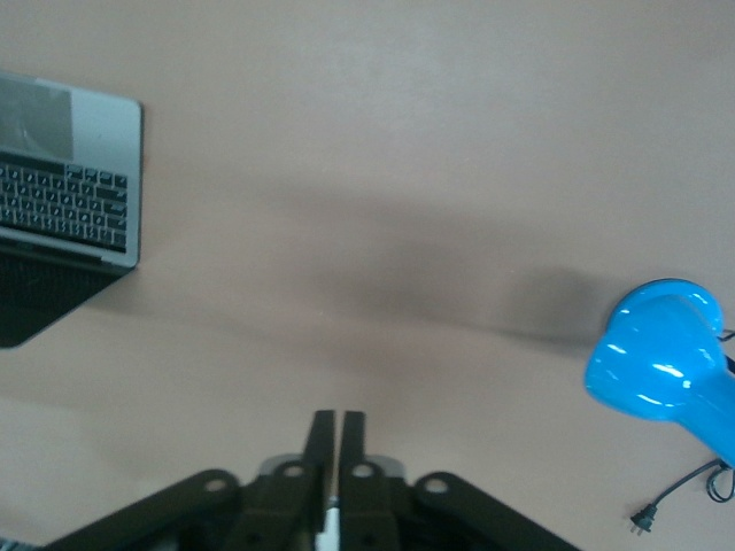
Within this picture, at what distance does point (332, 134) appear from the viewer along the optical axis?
0.53 meters

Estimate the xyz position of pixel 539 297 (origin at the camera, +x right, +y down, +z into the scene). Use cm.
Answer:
(22.1, 2.7, 58.0)

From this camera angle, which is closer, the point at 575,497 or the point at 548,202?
the point at 548,202

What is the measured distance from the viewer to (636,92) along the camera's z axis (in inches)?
19.49

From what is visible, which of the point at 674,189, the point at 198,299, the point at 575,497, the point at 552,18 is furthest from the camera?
the point at 575,497

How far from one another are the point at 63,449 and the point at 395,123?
2.367 feet

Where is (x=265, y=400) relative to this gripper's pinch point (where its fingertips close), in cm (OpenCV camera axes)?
(-14.3, 12.1, 49.1)

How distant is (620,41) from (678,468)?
596 millimetres

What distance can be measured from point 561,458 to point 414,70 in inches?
22.79

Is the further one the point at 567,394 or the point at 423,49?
the point at 567,394

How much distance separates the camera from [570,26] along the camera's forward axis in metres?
0.48

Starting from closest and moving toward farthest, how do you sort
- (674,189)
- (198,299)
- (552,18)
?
(552,18)
(674,189)
(198,299)

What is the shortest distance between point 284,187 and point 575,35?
0.37 m

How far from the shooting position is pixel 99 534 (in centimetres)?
9.3

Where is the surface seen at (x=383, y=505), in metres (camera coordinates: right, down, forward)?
(0.003, 0.053, 0.102)

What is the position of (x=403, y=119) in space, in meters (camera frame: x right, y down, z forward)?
(0.039, -0.184, 0.519)

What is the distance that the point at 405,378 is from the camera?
24.77 inches

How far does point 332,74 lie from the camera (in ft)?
1.67

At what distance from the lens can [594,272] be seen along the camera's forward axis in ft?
1.85

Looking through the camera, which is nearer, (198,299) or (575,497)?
(198,299)

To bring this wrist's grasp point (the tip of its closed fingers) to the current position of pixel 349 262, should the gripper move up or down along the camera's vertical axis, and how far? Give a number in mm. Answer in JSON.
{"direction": "up", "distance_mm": 79}

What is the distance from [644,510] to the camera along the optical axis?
675 millimetres

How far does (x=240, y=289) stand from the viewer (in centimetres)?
60.0

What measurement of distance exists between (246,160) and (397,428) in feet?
1.41

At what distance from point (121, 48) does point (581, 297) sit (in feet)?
2.10

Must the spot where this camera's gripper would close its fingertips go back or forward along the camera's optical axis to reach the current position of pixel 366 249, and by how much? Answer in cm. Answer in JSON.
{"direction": "forward", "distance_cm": 40.8}

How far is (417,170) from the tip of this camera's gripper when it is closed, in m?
0.42
